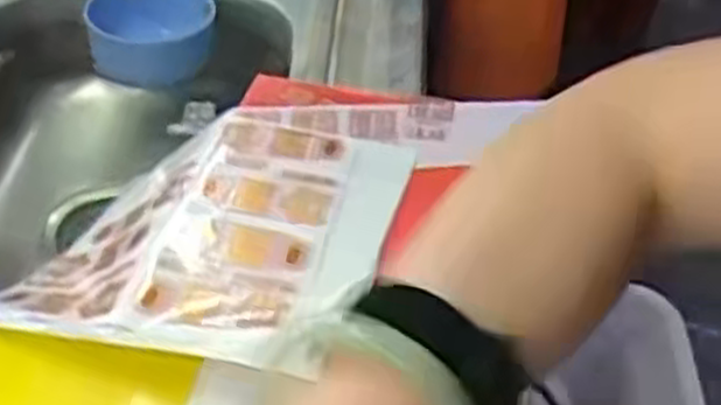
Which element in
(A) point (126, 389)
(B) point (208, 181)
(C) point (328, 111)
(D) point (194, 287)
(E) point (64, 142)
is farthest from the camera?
(E) point (64, 142)

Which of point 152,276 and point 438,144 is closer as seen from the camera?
point 152,276

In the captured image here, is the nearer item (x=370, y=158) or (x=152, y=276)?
(x=152, y=276)

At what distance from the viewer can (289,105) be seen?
2.193ft

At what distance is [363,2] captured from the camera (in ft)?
2.693

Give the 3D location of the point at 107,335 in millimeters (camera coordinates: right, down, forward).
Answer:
(-136, 72, 494)

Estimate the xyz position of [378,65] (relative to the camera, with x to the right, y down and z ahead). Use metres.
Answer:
(0.015, -0.112, 0.766)

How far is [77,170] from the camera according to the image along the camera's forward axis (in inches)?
30.97

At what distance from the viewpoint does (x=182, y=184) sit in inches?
23.83

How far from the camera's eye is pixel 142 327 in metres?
0.498

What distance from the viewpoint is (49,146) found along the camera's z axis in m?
0.800

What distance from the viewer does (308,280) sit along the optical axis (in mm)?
540

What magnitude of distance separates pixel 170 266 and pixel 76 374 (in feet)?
0.312

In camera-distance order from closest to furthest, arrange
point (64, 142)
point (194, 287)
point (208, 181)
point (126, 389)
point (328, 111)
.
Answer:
point (126, 389)
point (194, 287)
point (208, 181)
point (328, 111)
point (64, 142)

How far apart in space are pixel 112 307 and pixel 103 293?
0.026m

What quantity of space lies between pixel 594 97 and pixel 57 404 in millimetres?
298

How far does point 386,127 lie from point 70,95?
1.080ft

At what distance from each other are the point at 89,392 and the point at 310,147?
0.789 ft

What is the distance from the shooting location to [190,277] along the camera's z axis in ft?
1.748

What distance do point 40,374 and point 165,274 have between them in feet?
0.313

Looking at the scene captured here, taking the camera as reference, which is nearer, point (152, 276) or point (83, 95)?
point (152, 276)

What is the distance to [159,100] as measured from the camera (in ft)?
2.590

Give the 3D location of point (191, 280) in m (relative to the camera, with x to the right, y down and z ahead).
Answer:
(-0.097, 0.045, 0.530)
